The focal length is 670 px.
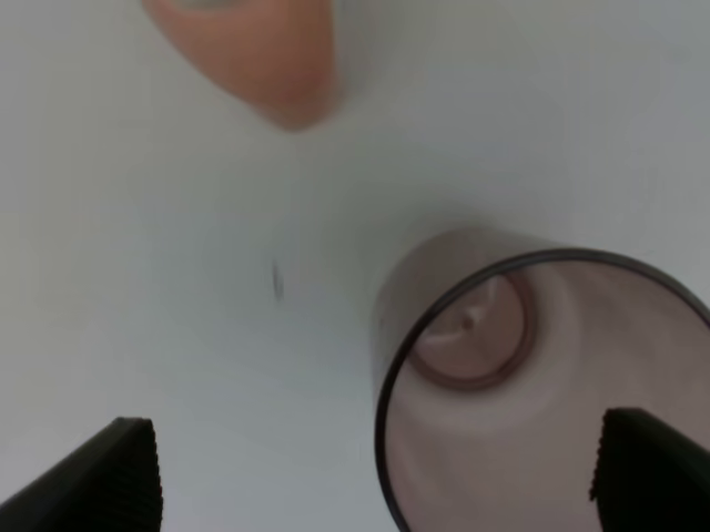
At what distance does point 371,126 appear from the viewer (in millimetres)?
218

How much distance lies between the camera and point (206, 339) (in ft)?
0.74

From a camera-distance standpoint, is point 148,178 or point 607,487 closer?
point 607,487

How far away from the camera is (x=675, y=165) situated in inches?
8.71

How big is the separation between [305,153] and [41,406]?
0.400 ft

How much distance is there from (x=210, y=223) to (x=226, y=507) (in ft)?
0.32

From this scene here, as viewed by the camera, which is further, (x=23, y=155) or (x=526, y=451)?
(x=23, y=155)

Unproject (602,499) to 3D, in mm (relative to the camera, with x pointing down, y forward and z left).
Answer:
(39, 113, -41)

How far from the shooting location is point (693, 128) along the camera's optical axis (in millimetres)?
220

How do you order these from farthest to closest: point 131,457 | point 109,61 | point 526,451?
point 109,61 → point 526,451 → point 131,457

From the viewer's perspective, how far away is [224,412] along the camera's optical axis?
0.23m

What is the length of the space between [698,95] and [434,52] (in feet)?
0.28

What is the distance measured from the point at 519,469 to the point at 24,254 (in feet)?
0.55

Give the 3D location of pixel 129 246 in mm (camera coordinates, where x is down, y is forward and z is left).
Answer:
(-5, 221, 73)

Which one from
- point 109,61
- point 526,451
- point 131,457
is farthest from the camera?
point 109,61

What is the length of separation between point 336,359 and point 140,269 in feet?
0.23

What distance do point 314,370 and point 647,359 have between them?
104 mm

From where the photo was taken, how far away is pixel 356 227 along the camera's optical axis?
0.728 feet

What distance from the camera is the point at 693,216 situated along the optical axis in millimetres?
223

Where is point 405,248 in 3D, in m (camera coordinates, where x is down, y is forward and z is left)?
(-0.005, 0.223, -0.017)

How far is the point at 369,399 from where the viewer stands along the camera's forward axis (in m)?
0.23

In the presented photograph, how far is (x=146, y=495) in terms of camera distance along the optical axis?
0.350 ft

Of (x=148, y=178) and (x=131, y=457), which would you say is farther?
(x=148, y=178)
